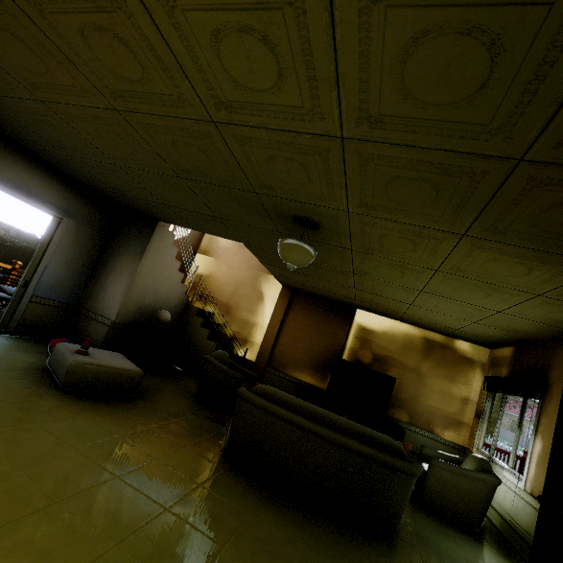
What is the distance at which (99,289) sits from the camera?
19.5 ft

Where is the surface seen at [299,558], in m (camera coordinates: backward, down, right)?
(-2.23, 2.04, 0.13)

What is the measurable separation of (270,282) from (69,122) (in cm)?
575

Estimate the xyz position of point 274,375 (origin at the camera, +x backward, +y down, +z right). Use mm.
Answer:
(-7628, 2351, -175)

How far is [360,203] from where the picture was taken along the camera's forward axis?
2744 mm

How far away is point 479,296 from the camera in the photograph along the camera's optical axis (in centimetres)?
392

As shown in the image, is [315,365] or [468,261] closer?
[468,261]

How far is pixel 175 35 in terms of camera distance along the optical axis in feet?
5.57

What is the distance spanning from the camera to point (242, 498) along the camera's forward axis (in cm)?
274

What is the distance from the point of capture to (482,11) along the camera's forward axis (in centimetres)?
115

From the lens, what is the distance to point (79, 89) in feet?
8.36

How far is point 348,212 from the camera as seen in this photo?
301cm

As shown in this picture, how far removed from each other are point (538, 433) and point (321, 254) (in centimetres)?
377

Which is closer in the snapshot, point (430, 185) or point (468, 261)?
point (430, 185)

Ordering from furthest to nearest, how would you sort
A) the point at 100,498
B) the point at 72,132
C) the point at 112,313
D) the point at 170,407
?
the point at 112,313 > the point at 170,407 > the point at 72,132 > the point at 100,498

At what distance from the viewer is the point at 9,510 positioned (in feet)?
5.65

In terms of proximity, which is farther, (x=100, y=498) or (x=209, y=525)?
(x=209, y=525)

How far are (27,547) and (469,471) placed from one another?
4.63 meters

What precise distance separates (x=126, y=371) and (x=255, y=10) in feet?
13.4

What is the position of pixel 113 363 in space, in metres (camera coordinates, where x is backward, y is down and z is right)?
(-4.10, 1.11, -2.27)

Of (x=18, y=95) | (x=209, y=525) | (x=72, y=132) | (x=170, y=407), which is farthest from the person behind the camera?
(x=170, y=407)

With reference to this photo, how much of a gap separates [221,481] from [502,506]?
427 centimetres

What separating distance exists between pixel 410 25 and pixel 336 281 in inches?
181
